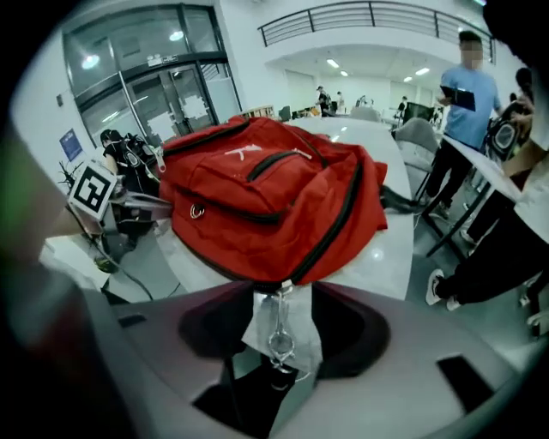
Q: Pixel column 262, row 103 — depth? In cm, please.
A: 318.9
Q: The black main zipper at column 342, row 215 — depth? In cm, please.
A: 14.6
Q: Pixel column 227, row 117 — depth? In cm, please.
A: 288.6
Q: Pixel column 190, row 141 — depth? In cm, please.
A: 18.6
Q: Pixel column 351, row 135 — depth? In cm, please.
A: 42.6
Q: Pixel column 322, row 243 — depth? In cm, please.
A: 13.6
